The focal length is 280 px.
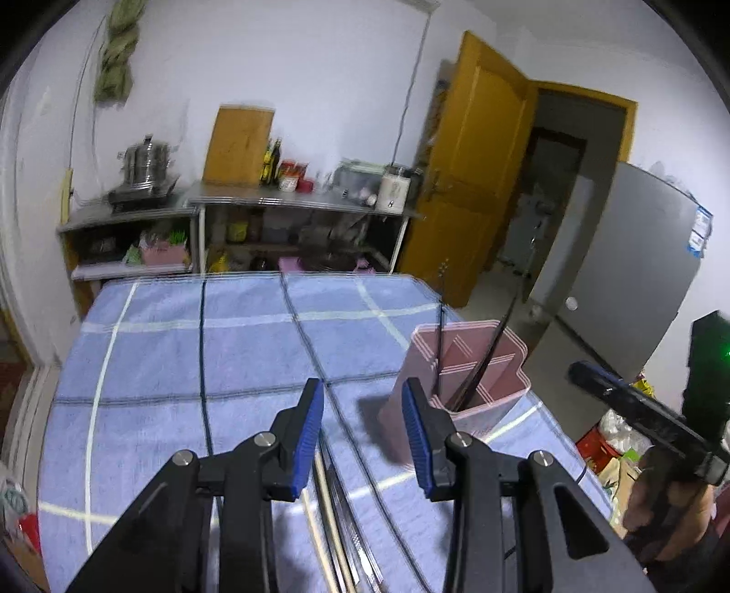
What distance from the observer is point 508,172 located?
5.232 ft

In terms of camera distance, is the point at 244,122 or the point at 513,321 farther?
the point at 513,321

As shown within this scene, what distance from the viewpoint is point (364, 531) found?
0.218m

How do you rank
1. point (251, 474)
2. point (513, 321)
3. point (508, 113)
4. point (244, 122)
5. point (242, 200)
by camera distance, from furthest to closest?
point (513, 321) > point (508, 113) > point (244, 122) > point (242, 200) > point (251, 474)

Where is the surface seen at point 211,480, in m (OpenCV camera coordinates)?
(-0.042, 0.047, 0.061)

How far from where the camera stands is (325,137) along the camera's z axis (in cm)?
138.2

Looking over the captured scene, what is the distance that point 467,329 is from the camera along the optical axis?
0.321 meters

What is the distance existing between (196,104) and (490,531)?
5.630 feet

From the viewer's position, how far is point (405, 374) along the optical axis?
0.970 ft

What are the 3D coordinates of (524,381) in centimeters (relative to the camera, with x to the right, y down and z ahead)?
(20.4, 8.4, 30.1)

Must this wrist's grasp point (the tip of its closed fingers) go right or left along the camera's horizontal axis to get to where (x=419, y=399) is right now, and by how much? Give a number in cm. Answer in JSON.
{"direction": "right", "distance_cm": 2.3}

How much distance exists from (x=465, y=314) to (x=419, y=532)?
82.75 inches

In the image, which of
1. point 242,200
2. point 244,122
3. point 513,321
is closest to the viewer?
point 242,200

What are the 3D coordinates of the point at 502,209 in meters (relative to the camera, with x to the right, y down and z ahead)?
(1.049, -0.771, 1.795)

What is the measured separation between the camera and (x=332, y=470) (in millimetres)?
271

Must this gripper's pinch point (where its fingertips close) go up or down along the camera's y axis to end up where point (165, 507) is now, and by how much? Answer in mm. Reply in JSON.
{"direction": "down", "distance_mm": 16}

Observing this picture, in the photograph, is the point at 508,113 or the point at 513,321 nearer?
the point at 508,113

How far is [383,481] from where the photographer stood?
272mm

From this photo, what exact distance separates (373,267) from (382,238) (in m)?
0.189

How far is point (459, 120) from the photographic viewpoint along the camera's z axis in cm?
124.0

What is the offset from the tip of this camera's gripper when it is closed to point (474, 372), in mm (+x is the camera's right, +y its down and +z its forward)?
(125, 31, 157)

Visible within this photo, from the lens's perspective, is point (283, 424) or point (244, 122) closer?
point (283, 424)

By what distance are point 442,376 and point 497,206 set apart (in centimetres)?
193.1

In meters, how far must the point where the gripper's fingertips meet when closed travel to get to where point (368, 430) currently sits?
0.225

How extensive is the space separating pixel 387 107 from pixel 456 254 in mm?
1092

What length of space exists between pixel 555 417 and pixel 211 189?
1941mm

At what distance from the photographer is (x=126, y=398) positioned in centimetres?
25.2
